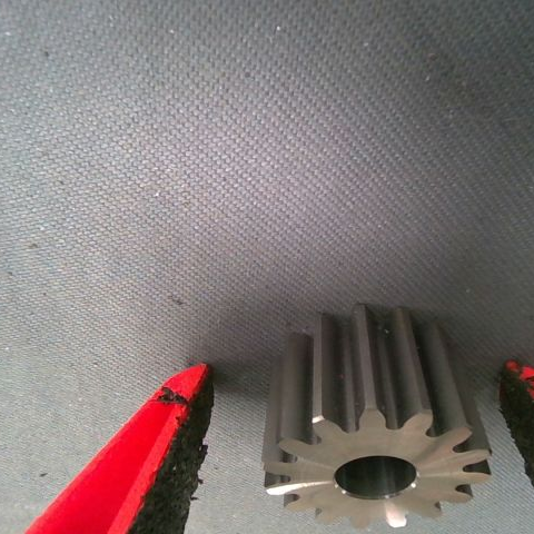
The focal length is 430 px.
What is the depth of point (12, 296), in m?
0.08
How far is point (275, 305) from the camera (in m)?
0.08
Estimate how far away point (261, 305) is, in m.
0.08
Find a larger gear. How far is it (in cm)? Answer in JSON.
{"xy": [375, 452], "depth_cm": 7.3}
